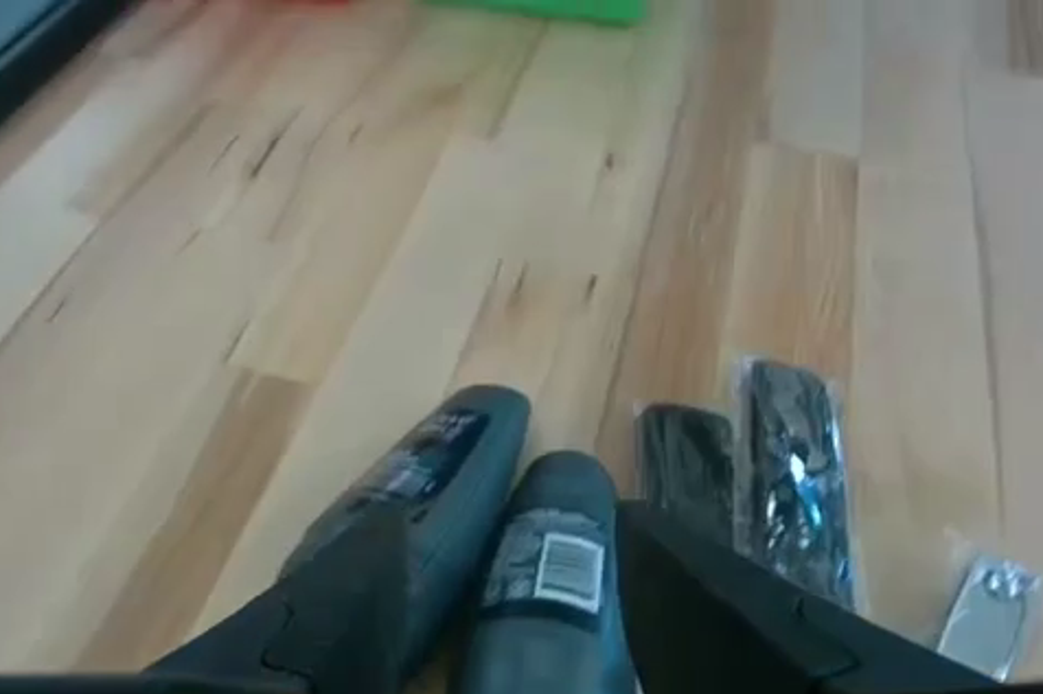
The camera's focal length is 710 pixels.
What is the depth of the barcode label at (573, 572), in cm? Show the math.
Physical size ≈ 1.5 cm
Edges: (540, 566), (600, 578)
Size in pixels = √((600 − 540)² + (578 − 566)²) = 61 px
Depth = focal length × physical size ÷ size in pixels = 710 × 1.5 ÷ 61 = 17.5 cm
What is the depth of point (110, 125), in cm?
34.8
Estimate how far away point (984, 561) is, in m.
0.188
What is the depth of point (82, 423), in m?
0.249
